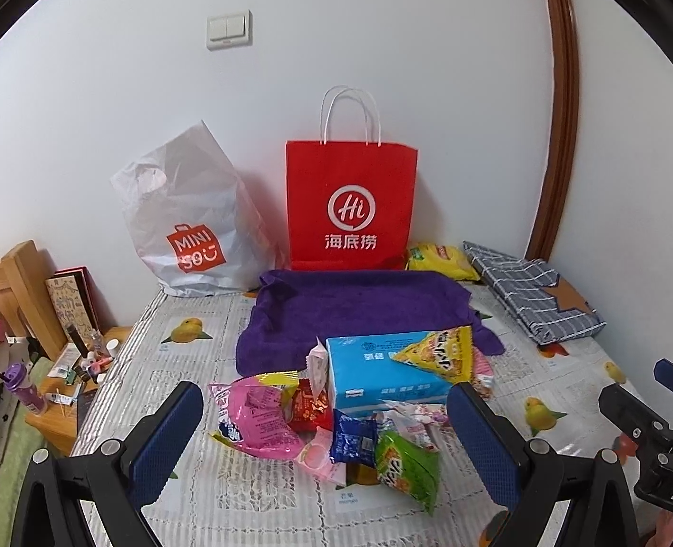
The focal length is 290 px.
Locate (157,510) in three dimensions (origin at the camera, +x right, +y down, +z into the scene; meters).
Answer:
(-0.171, 0.223, 0.170)

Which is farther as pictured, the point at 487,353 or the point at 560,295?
the point at 560,295

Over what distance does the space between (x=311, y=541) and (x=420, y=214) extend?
643mm

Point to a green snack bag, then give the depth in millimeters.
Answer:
(409, 470), 200 millimeters

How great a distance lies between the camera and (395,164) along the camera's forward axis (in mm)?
479

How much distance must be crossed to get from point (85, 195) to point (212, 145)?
0.41 metres

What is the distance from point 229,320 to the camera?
0.46m

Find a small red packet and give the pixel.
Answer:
(306, 408)

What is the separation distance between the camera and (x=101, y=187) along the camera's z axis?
1.634 feet

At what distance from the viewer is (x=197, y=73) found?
0.43 meters

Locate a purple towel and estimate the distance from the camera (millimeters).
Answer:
(354, 308), 500 millimeters

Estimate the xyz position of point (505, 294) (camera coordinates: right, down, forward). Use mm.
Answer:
(327, 33, 498)

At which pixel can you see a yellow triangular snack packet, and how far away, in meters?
[440, 356], 0.271 meters

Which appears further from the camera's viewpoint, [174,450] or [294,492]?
[294,492]

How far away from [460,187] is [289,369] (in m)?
0.56

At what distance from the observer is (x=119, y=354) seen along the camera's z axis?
0.36 m

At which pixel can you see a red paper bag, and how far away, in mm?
(350, 208), 516 mm

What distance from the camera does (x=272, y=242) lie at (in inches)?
22.28

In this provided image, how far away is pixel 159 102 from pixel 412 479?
0.72 meters

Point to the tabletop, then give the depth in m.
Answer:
(282,532), 0.177 m

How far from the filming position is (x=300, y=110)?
508 mm

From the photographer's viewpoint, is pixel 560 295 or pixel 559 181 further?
pixel 559 181

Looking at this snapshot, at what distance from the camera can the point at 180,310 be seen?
0.48 meters
